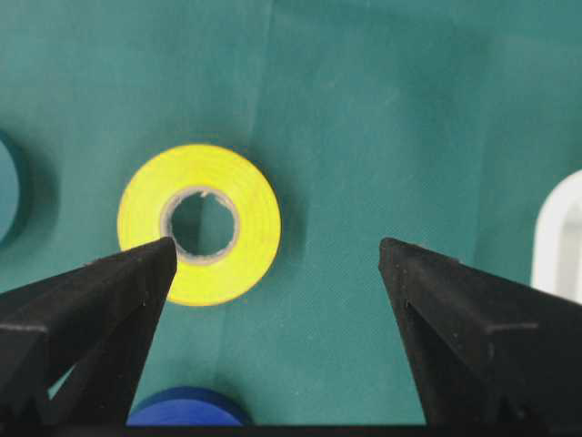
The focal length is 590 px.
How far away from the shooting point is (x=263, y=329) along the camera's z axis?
0.29 meters

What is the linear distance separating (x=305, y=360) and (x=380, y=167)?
0.10 meters

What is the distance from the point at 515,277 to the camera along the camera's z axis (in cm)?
29.1

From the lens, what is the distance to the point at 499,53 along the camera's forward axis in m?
0.28

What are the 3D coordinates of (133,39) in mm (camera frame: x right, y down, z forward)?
(-72, -86, 273)

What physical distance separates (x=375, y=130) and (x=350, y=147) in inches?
0.56

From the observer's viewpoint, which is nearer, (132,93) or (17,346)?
(17,346)

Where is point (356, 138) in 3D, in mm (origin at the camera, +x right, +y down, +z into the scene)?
(32, -42, 281)

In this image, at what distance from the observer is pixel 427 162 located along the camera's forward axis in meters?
0.28

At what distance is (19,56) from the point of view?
0.27 meters

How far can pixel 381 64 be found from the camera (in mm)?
279

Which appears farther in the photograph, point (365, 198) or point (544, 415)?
point (365, 198)

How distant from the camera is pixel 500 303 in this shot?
0.316 feet

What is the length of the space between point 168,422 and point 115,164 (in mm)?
122

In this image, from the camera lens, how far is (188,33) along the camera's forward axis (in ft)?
0.90

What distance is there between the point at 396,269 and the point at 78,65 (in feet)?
0.66

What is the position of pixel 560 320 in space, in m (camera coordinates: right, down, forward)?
(0.041, 0.014, 0.089)

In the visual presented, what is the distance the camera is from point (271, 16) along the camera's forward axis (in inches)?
10.82

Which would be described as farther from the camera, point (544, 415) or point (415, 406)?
point (415, 406)

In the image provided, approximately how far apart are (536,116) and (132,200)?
0.638 feet

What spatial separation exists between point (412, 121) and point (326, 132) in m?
0.04
